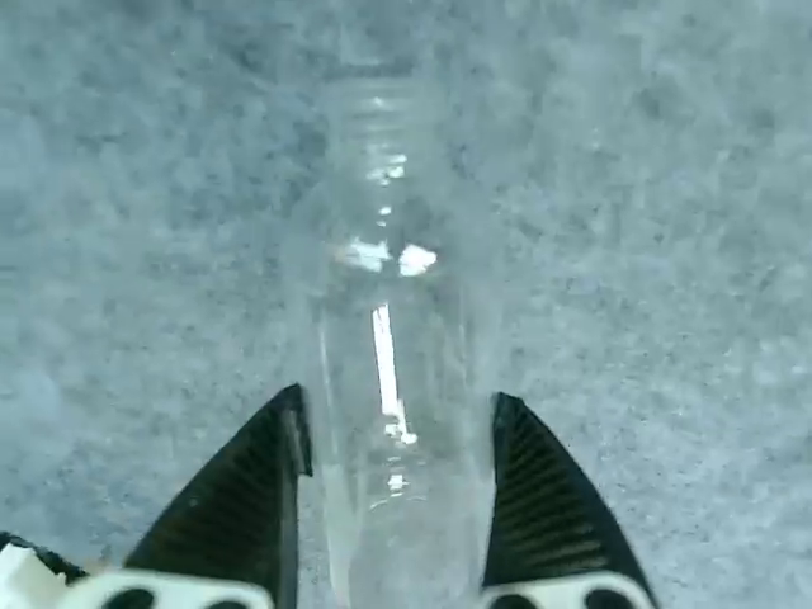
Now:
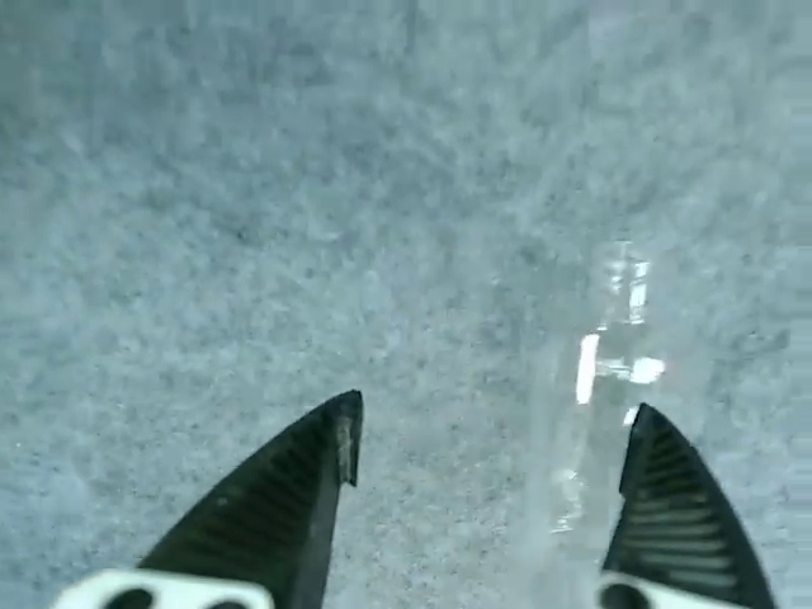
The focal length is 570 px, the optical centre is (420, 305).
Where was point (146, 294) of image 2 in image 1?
[123, 141]
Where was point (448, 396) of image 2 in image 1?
[518, 313]
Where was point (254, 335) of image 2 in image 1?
[265, 209]
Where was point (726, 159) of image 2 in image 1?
out of view
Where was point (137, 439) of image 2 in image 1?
[118, 338]
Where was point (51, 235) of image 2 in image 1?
[2, 48]
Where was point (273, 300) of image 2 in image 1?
[291, 158]
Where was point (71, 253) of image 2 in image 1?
[27, 75]
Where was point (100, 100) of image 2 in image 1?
out of view
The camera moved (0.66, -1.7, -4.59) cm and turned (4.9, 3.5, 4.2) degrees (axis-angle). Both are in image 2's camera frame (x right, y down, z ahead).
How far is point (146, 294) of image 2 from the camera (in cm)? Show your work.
Same point in image 1: (123, 141)
Lens distortion: small
Corrected for the turn = (123, 141) rotated by (-4.9, -3.5, -4.2) degrees = (74, 211)
Shift in y = 211 - 294 = -83 px
Pixels from centre = 211 - 305 = -94 px
Depth = (focal length * move down - pixels from centre * move ahead) / shift = (570 * (-1.7) - (-94) * (-4.59)) / (-83) = (-969 - 431.46) / (-83) = -1400.46 / (-83) = 16.9 cm
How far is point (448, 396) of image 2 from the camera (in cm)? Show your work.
Same point in image 1: (518, 313)
Lens distortion: small
Corrected for the turn = (518, 313) rotated by (-4.9, -3.5, -4.2) degrees = (485, 356)
Shift in y = 356 - 396 = -40 px
Pixels from centre = 356 - 305 = 51 px
Depth = (focal length * move down - pixels from centre * move ahead) / shift = (570 * (-1.7) - 51 * (-4.59)) / (-40) = (-969 - (-234.09)) / (-40) = -734.91 / (-40) = 18.4 cm
